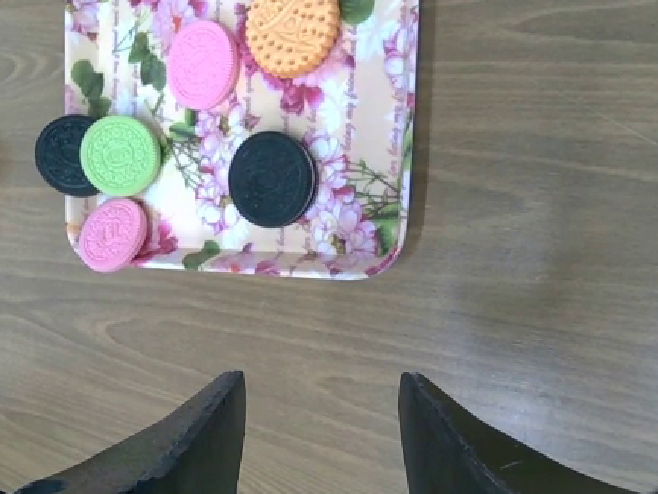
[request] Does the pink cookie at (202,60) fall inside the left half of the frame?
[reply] yes
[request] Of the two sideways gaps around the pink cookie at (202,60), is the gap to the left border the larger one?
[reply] no
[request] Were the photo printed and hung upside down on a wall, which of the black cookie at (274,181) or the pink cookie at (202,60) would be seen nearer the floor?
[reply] the pink cookie
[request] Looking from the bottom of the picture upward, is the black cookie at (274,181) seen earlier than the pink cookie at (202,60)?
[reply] yes
